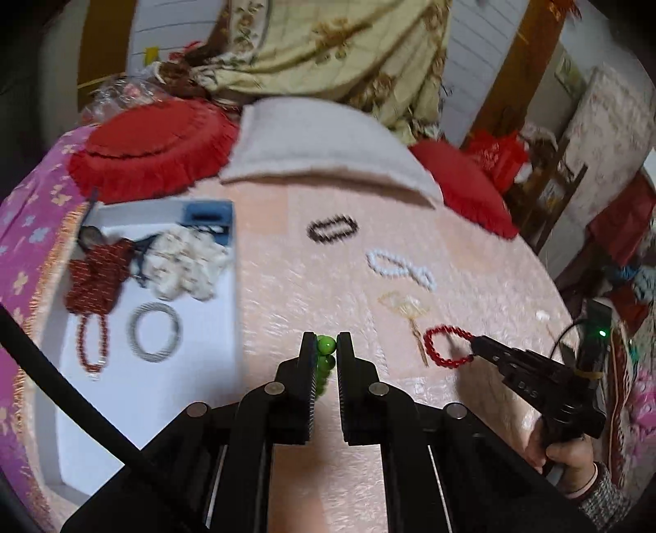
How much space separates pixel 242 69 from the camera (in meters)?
0.617

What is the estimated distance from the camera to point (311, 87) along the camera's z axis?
2.167 feet

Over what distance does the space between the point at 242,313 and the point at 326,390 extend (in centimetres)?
10.9

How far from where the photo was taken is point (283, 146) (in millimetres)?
370

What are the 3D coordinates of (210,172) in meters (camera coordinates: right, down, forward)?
(-0.188, -0.163, 0.347)

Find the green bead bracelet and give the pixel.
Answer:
(326, 346)

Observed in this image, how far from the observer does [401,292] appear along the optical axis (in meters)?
0.318

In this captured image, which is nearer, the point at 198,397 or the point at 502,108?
the point at 198,397

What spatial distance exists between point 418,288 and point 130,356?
35.0 cm

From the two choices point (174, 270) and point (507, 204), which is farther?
point (507, 204)

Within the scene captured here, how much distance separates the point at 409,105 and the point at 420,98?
66 millimetres

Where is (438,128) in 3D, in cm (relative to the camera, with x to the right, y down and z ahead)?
(51.8, -69.2, 96.3)

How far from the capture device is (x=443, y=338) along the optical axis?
0.948ft

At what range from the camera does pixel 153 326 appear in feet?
0.627

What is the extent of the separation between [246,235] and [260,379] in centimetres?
18.0

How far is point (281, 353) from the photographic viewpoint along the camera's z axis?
22.3 cm

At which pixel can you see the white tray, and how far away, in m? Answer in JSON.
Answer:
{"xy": [197, 369], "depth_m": 0.183}

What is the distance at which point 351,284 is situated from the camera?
0.993 ft

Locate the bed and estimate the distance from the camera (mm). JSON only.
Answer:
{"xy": [287, 287], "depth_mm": 273}

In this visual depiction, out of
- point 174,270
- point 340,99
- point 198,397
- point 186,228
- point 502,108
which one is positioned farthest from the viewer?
point 502,108
